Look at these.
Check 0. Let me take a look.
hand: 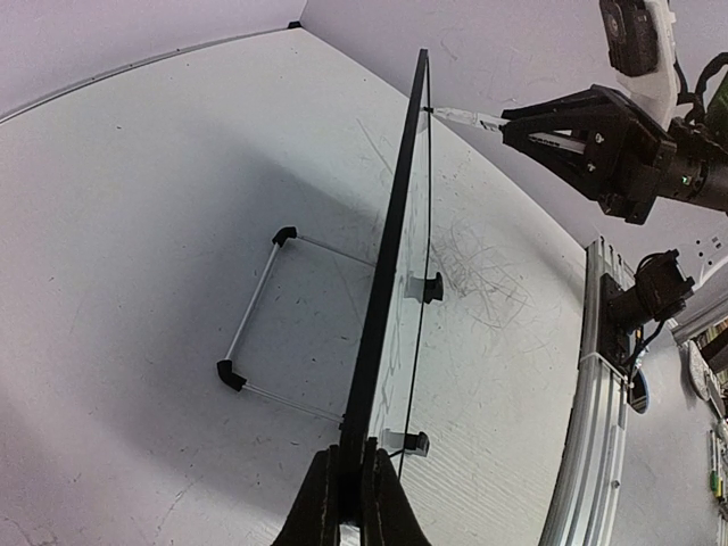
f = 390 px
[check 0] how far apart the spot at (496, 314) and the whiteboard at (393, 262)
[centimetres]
~36.0 cm
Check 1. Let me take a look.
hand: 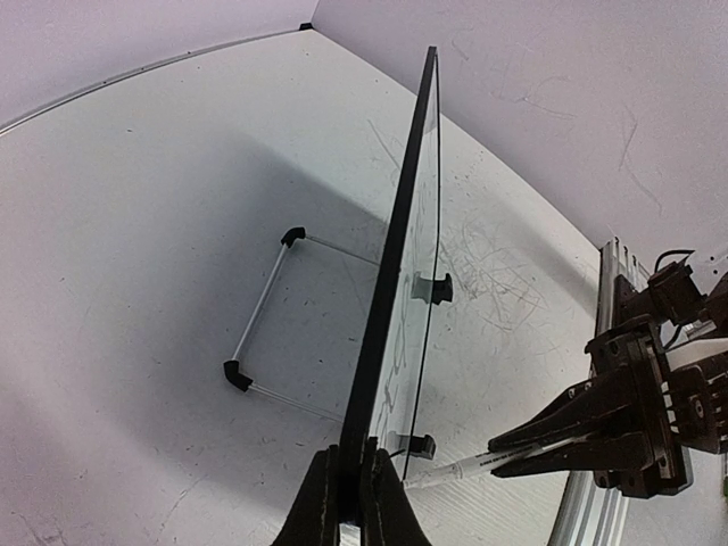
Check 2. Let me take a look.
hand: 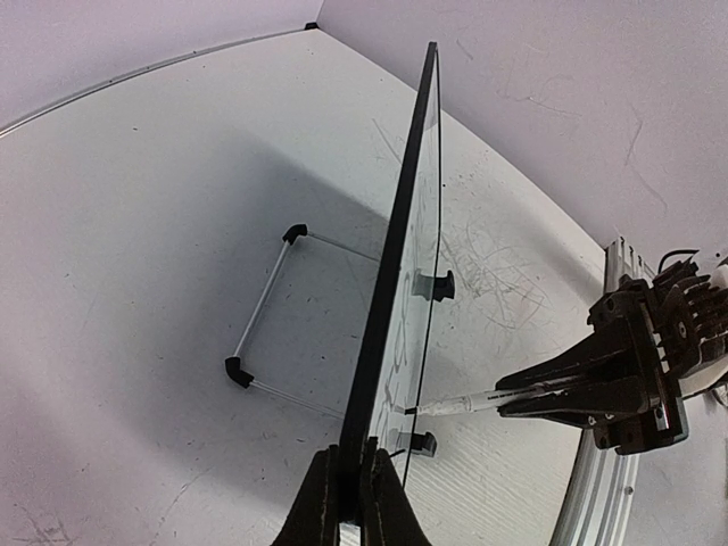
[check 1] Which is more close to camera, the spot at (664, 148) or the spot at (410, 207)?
The spot at (410, 207)
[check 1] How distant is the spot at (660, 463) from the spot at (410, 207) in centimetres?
~19.4 cm
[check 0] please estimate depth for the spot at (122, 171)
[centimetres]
~32.5 cm
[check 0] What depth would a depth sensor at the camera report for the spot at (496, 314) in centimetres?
~43.2 cm
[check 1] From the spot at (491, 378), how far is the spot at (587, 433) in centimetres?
~19.9 cm
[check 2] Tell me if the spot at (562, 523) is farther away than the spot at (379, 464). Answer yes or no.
Yes
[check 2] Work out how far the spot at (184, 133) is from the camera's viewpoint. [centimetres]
~39.2 cm
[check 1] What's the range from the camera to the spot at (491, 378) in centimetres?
~36.4 cm
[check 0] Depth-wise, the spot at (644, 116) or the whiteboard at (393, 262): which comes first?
The whiteboard at (393, 262)
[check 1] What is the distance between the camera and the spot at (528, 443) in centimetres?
~16.7 cm
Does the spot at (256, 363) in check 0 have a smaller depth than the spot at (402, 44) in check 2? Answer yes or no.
Yes
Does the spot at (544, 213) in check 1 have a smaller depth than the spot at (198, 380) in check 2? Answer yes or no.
No
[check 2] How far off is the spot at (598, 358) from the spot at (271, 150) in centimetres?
~38.4 cm
